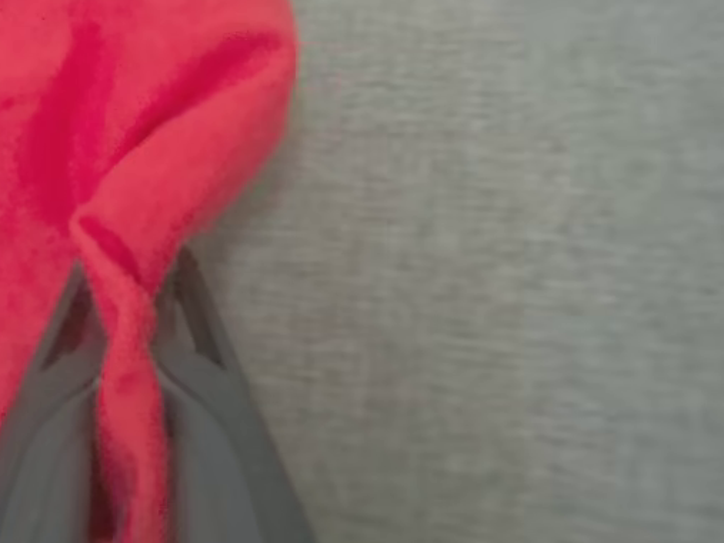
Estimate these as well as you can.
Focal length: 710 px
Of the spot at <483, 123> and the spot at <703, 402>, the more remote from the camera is the spot at <483, 123>.
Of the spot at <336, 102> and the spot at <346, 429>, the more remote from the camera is the spot at <336, 102>.
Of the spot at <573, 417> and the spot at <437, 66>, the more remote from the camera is the spot at <437, 66>.
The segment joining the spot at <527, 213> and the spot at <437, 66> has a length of 0.035 m.
